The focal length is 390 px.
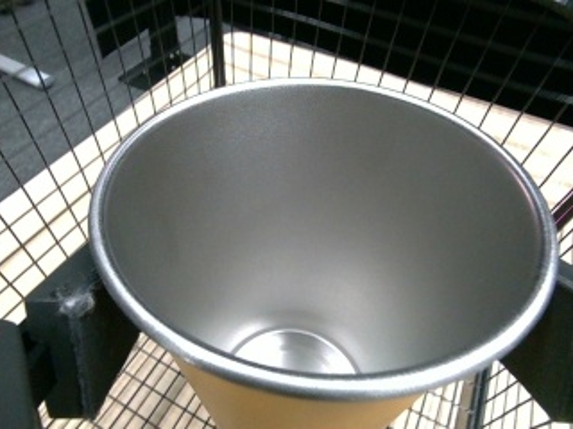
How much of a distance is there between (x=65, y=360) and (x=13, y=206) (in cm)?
26.5

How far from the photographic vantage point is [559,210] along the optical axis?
0.650 feet

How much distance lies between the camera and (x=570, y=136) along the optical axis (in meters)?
0.369

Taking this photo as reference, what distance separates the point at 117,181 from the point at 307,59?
399mm

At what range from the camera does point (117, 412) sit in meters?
0.191

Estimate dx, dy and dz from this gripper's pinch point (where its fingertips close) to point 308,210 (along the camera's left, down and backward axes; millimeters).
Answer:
(-2, -9, -5)

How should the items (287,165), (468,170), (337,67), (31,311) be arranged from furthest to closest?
(337,67)
(287,165)
(468,170)
(31,311)

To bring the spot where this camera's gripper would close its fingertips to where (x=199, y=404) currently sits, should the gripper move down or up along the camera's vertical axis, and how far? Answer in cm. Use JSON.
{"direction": "down", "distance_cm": 9.0}

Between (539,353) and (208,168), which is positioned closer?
(539,353)

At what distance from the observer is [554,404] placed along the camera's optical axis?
0.072 metres

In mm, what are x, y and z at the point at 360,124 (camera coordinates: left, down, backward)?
(-19, -23, -100)

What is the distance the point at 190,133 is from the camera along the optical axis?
0.298 ft

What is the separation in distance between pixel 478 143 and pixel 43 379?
0.093 metres

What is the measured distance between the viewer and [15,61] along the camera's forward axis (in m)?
1.469

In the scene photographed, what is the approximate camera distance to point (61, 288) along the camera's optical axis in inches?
2.43

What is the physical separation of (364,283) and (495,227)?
4.9cm

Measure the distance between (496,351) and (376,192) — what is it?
60 mm

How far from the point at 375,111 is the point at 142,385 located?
0.598 feet

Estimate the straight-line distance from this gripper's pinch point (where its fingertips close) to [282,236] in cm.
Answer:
1.3

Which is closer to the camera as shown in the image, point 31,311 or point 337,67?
point 31,311

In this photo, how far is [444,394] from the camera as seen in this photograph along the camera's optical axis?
0.687 feet

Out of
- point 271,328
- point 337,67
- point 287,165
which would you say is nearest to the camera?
point 287,165

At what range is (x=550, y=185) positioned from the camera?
0.326 meters

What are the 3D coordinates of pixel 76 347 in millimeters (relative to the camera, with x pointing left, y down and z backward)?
(34, 22, -61)

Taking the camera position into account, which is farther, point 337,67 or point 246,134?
point 337,67

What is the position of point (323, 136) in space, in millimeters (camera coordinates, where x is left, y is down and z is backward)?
(-10, -21, -103)

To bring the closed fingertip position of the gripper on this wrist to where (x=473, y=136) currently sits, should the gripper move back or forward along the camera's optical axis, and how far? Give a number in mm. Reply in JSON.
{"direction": "back", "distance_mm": 29}
